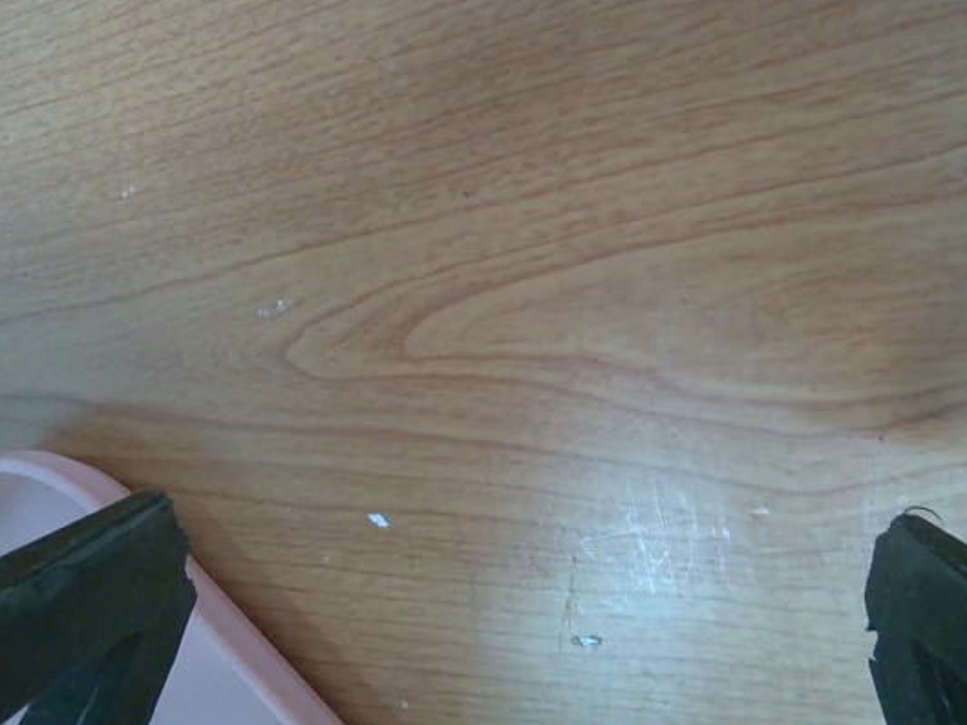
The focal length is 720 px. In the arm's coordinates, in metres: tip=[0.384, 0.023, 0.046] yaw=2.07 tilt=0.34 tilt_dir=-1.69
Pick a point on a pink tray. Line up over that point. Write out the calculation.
Pink tray: at (222, 687)
Going straight down, the gripper lands at: (589, 434)
Error right in the picture ≈ -0.087 m
Error up in the picture ≈ -0.078 m
Picture right, in the arm's axes = (cos(yaw), sin(yaw)) = (cos(2.07), sin(2.07)) = (-0.479, 0.878)
Picture up, in the arm's axes = (-sin(yaw), cos(yaw)) = (-0.878, -0.479)
Move = error right × picture right + error up × picture up = -0.087 × (-0.479, 0.878) + (-0.078) × (-0.878, -0.479) = (0.110, -0.039) m
Goal = tip + move = (0.384, 0.023) + (0.110, -0.039) = (0.494, -0.016) m
Distance to move = √(0.110² + (-0.039)²) = 0.117 m
Lined up already (within 0.02 m)? 0.117 ≥ 0.02, so no
